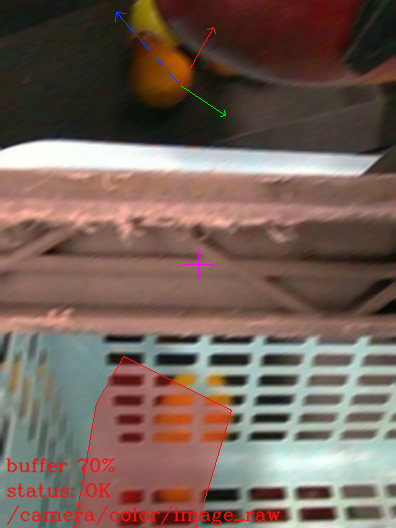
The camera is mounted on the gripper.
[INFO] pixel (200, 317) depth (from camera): 72 mm
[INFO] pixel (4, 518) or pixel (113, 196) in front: Pixel (113, 196)
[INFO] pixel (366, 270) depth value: 69 mm
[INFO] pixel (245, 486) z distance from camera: 360 mm
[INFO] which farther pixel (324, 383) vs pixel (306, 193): Pixel (324, 383)
